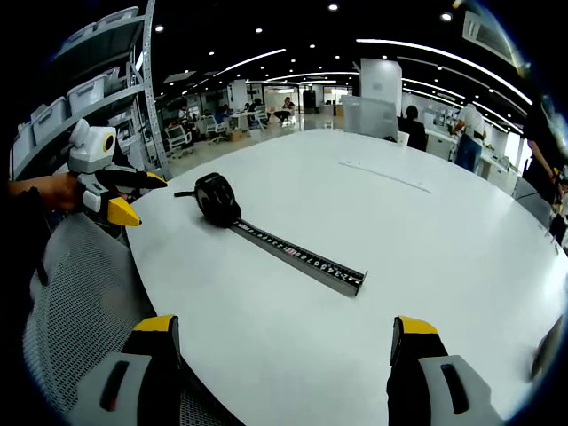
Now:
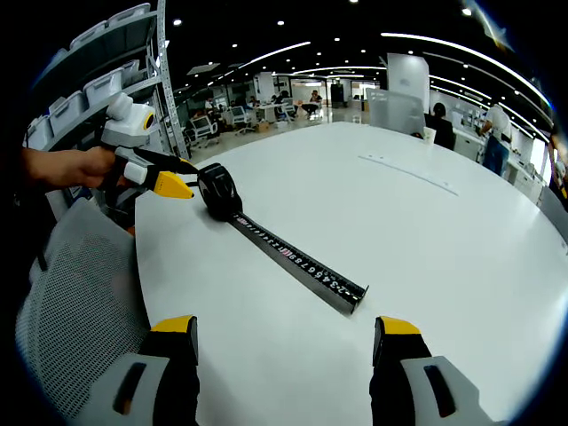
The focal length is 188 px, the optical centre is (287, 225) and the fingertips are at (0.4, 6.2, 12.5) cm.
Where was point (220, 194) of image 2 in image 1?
[221, 202]
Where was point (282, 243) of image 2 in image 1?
[286, 244]
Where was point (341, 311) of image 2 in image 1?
[346, 294]
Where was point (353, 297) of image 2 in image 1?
[355, 282]
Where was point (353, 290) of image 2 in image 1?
[355, 276]
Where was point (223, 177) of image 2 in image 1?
[223, 186]
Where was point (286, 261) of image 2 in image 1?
[292, 258]
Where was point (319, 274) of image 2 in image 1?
[323, 267]
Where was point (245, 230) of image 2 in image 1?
[247, 234]
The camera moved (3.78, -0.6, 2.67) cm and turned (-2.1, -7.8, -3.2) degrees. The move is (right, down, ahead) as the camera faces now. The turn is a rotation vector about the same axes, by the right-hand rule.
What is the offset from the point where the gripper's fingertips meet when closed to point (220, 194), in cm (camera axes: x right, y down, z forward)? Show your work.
Same point in image 1: (221, 202)
Lens distortion: small
With the camera's turn undone = (221, 202) rotated by (2.1, 7.8, 3.2) degrees = (250, 193)
Parallax in x = 250 - 220 = 30 px
Pixels from centre = 250 - 287 = -37 px
Depth = (focal length × move right - pixels from centre × move ahead) / parallax = (188 × 3.78 - (-37) × 2.67) / 30 = (710.64 - (-98.79)) / 30 = 809.43 / 30 = 27.0 cm
Right of the camera ≈ -10.1 cm
Down from the camera ≈ -4.7 cm
From the fingertips = (right, down, depth) - fingertips = (-10.1, -4.7, 27.0) - (0.4, 6.2, 12.5) = (-10.5, -10.9, 14.5) cm
Between the fingers? no
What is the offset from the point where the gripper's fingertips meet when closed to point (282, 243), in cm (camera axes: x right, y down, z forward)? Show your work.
Same point in image 1: (286, 244)
Lens distortion: small
With the camera's turn undone = (286, 244) rotated by (2.1, 7.8, 3.2) degrees = (311, 238)
Parallax in x = 311 - 282 = 29 px
Pixels from centre = 311 - 287 = 24 px
Depth = (focal length × move right - pixels from centre × move ahead) / parallax = (188 × 3.78 - 24 × 2.67) / 29 = (710.64 - 64.08) / 29 = 646.56 / 29 = 22.3 cm
Right of the camera = (x - centre x) × depth / focal length = (282 - 287) × 22.3 / 188 = -0.6 cm
Down from the camera = (y - centre y) × depth / focal length = (243 - 225) × 22.3 / 188 = 2.1 cm
From the fingertips = (right, down, depth) - fingertips = (-0.6, 2.1, 22.3) - (0.4, 6.2, 12.5) = (-1.0, -4.1, 9.8) cm
Between the fingers? no
